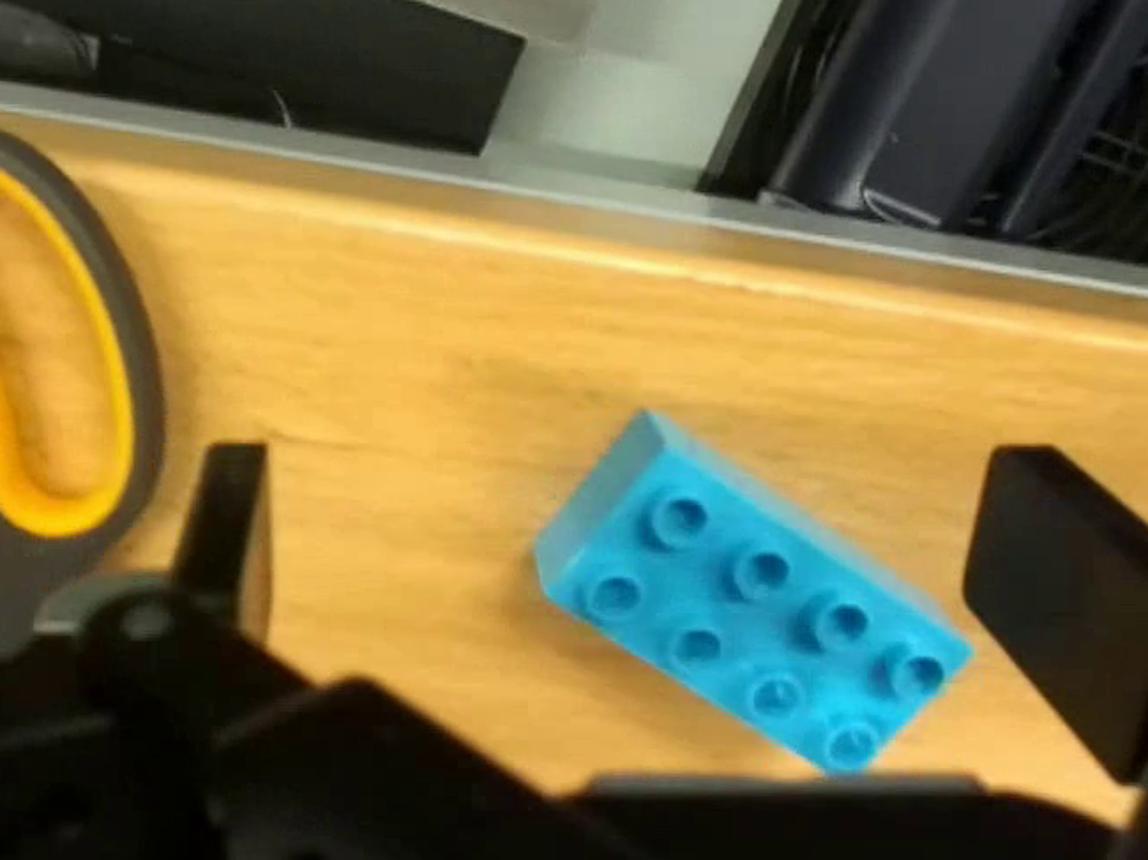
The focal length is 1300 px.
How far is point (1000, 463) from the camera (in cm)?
15.6
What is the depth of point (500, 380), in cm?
21.8
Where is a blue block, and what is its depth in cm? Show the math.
Location: (747, 597)
Endpoints: (577, 488), (912, 718)
Apparent span = sqrt((912 - 577)^2 + (718 - 488)^2) = 406 px
True span: about 7.1 cm
Distance from the camera = focal length * true span / apparent span = 1300 * 7.1 / 406 = 22.7 cm
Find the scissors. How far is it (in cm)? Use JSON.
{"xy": [32, 553], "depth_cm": 21.8}
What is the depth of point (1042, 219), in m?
0.334
